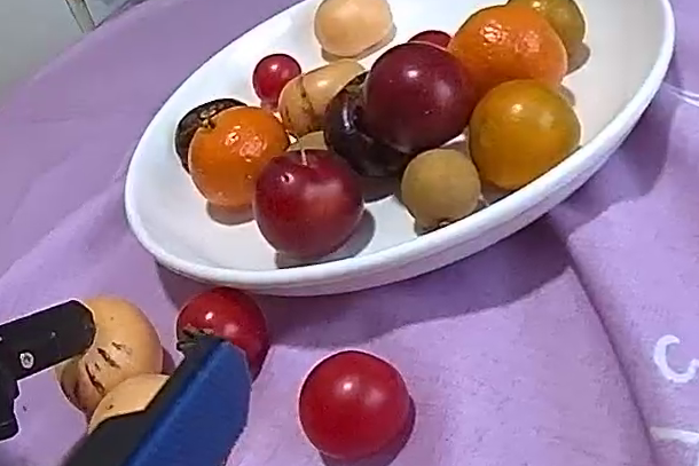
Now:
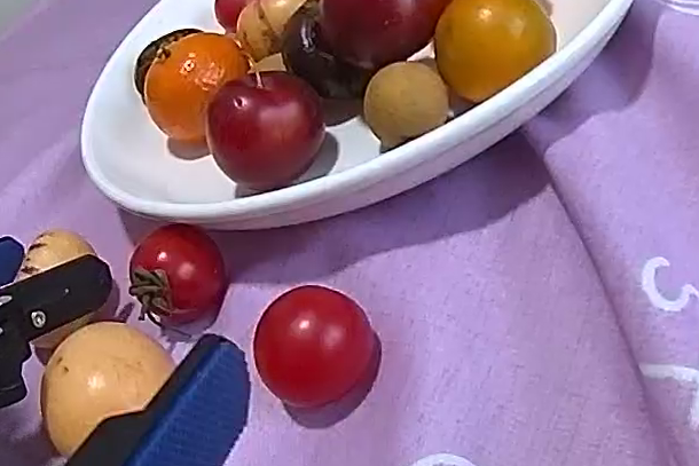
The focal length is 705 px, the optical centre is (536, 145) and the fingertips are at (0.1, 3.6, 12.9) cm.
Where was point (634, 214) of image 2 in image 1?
[649, 295]
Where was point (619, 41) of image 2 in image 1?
[638, 134]
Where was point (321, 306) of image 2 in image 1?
[364, 370]
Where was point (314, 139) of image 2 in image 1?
[354, 215]
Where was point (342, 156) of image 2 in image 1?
[378, 231]
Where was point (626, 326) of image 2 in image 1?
[638, 395]
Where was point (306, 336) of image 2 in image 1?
[349, 397]
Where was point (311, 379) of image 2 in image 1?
[351, 434]
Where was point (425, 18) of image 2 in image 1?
[462, 109]
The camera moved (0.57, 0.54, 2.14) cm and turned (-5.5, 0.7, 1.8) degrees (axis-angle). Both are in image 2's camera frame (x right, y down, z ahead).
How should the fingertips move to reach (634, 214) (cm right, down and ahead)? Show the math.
Same point in image 1: (649, 295)
Lens distortion: small
Without the rotation = (649, 295) rotated by (5.5, -0.7, -1.8) degrees = (642, 222)
Parallax in x = 642 - 634 = 8 px, too small to triangulate
Estimated depth ≈ 18.1 cm
Right of the camera = (x - centre x) · depth / focal length = (634 - 536) · 18.1 / 705 = 2.5 cm
Down from the camera = (y - centre y) · depth / focal length = (214 - 145) · 18.1 / 705 = 1.8 cm
Offset = (right, down, depth) - fingertips = (2.5, 1.8, 18.1) - (0.1, 3.6, 12.9) = (2.4, -1.8, 5.2) cm
Between the fingers? no
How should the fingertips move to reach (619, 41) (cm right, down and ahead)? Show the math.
Same point in image 1: (638, 134)
Lens distortion: small
Without the rotation = (638, 134) rotated by (5.5, -0.7, -1.8) degrees = (628, 63)
Parallax in y = 63 - 41 = 22 px
Pixels from centre = 63 - 145 = -82 px
Depth = (focal length · move down - pixels from centre · move ahead) / parallax = (705 · 0.54 - (-82) · 2.14) / 22 = (380.7 - (-175.48)) / 22 = 556.18 / 22 = 25.3 cm
Right of the camera = (x - centre x) · depth / focal length = (619 - 536) · 25.3 / 705 = 3.0 cm
Down from the camera = (y - centre y) · depth / focal length = (41 - 145) · 25.3 / 705 = -3.7 cm
Offset = (right, down, depth) - fingertips = (3.0, -3.7, 25.3) - (0.1, 3.6, 12.9) = (2.9, -7.3, 12.4) cm
Between the fingers? no
